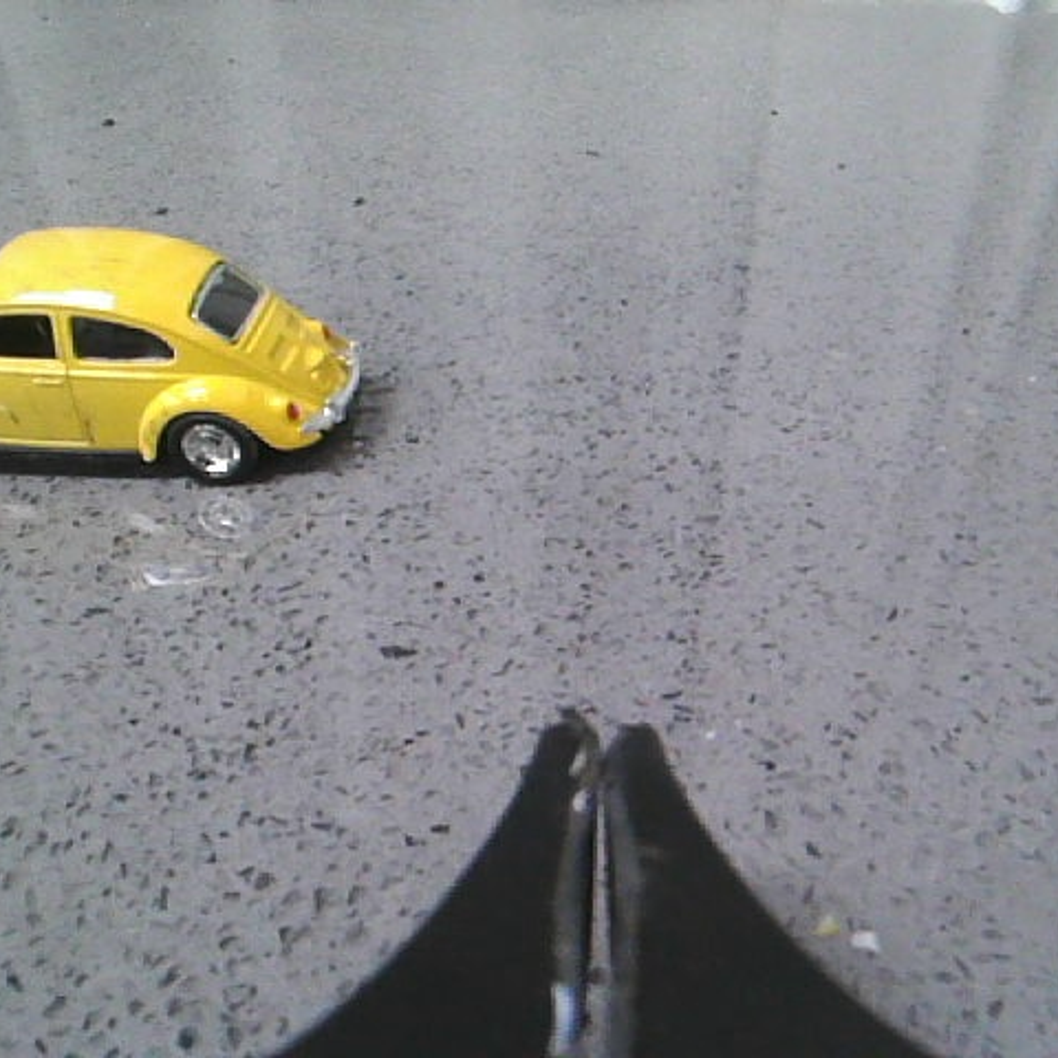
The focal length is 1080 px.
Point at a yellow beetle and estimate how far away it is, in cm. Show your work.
Pixel: (95, 340)
Edge pixels: (119, 451), (128, 233)
Apparent size = √((128 − 119)² + (451 − 233)²) = 218 px
True size ≈ 4.6 cm
Distance from the camera = focal length × true size ÷ apparent size = 1080 × 4.6 ÷ 218 = 22.8 cm
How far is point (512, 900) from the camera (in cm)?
8.0
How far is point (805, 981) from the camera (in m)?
0.068
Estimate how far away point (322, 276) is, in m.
0.304
